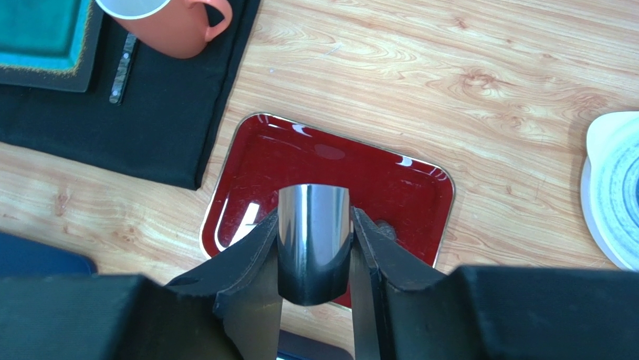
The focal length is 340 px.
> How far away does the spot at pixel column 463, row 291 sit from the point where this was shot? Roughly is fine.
Approximately 0.03 m.
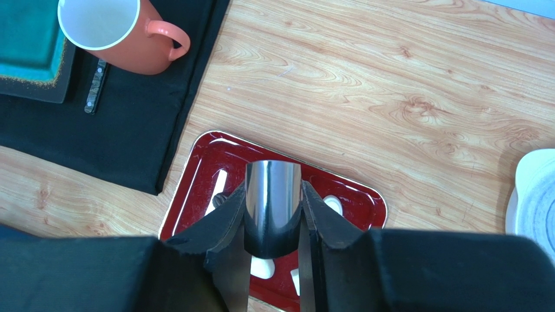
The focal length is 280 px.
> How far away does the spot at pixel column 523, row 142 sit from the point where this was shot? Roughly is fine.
Approximately 0.32 m.
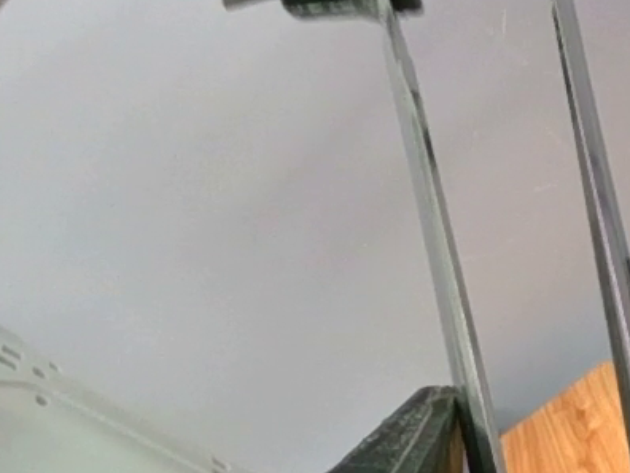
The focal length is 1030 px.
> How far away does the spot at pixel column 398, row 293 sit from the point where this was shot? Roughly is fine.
Approximately 0.80 m.
